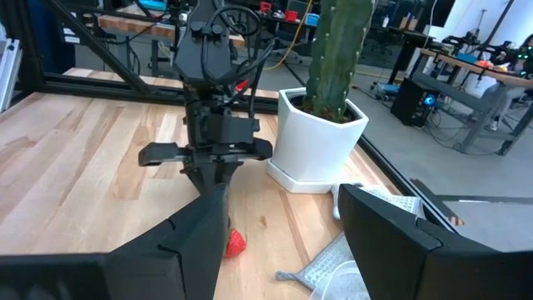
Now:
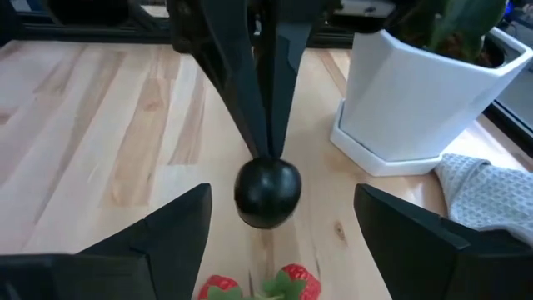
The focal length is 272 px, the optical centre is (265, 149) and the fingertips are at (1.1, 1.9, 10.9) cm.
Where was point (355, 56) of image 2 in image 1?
[278, 117]
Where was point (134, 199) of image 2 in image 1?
[129, 196]
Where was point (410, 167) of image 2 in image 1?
[314, 187]
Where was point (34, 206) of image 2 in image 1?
[58, 196]
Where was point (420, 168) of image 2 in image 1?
[321, 188]
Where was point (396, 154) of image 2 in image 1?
[303, 177]
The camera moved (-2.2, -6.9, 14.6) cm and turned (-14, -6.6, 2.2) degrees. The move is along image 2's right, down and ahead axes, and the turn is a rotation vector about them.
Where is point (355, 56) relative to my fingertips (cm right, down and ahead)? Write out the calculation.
Match in image 1: (278, 117)
Lens distortion: small
Without the rotation = (278, 117) rotated by (14, 6.6, -2.2) degrees = (309, 44)
Shift in x = 309 − 355 = -46 px
Pixels from centre = 309 − 265 = 44 px
Depth = (focal length × move right − pixels from centre × move ahead) ÷ shift = (272 × (-2.2) − 44 × 14.6) ÷ (-46) = (-598.4 − 642.4) ÷ (-46) = -1240.8 ÷ (-46) = 27.0 cm
Right of the camera = (x − centre x) × depth ÷ focal length = (355 − 265) × 27.0 ÷ 272 = 8.9 cm
Down from the camera = (y − centre y) × depth ÷ focal length = (56 − 149) × 27.0 ÷ 272 = -9.2 cm
From the fingertips = (right, down, depth) − fingertips = (8.9, -9.2, 27.0) − (1.1, 1.9, 10.9) = (7.8, -11.1, 16.1) cm
Between the fingers? no
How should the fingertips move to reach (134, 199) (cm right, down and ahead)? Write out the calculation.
Match in image 1: (129, 196)
Lens distortion: small
Without the rotation = (129, 196) rotated by (14, 6.6, -2.2) degrees = (168, 133)
Shift in y = 133 − 199 = -66 px
Pixels from centre = 133 − 149 = -16 px
Depth = (focal length × move down − pixels from centre × move ahead) ÷ shift = (272 × (-6.9) − (-16) × 14.6) ÷ (-66) = (-1876.8 − (-233.6)) ÷ (-66) = -1643.2 ÷ (-66) = 24.9 cm
Right of the camera = (x − centre x) × depth ÷ focal length = (134 − 265) × 24.9 ÷ 272 = -12.0 cm
Down from the camera = (y − centre y) × depth ÷ focal length = (199 − 149) × 24.9 ÷ 272 = 4.6 cm
From the fingertips = (right, down, depth) − fingertips = (-12.0, 4.6, 24.9) − (1.1, 1.9, 10.9) = (-13.1, 2.7, 14.0) cm
Between the fingers? no
